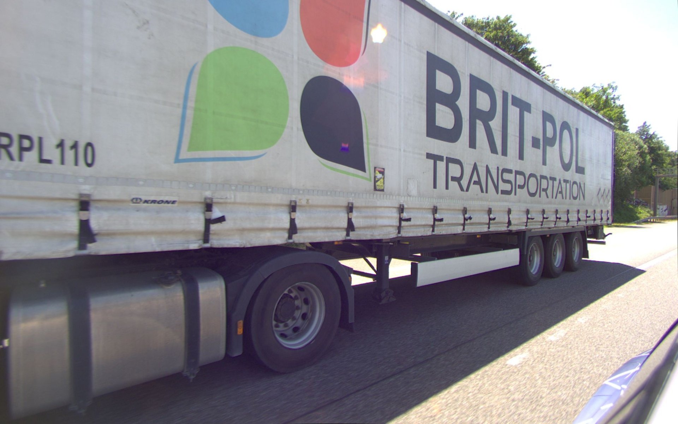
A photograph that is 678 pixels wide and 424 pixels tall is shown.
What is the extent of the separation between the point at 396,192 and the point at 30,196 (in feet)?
10.2

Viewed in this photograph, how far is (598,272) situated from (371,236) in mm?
7250

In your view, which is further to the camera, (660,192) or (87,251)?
(660,192)

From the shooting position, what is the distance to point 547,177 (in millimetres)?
6866

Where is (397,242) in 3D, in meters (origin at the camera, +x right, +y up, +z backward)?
(0.84, -0.44, -4.66)

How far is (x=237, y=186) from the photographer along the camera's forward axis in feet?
8.70

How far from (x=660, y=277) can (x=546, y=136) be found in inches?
165

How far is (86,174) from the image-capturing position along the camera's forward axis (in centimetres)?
212

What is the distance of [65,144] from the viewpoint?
2.25 m

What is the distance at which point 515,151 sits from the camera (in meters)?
5.93

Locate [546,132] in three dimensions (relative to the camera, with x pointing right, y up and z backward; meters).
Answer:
(4.15, 1.42, -6.88)

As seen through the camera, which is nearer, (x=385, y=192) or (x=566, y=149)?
(x=385, y=192)

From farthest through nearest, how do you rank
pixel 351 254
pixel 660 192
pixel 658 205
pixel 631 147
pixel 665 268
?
1. pixel 658 205
2. pixel 660 192
3. pixel 631 147
4. pixel 665 268
5. pixel 351 254

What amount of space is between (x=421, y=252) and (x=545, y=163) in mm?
3517

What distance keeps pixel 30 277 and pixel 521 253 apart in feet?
22.4

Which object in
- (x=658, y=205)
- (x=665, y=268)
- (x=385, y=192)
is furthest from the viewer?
(x=658, y=205)

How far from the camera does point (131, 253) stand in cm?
246

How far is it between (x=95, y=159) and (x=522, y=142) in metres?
6.31

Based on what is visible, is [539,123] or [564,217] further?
[564,217]

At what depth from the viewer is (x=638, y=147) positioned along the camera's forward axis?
49975mm

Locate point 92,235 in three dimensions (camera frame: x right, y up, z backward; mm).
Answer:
(-1487, -165, -2152)

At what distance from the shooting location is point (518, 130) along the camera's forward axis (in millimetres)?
6072

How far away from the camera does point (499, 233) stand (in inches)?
274
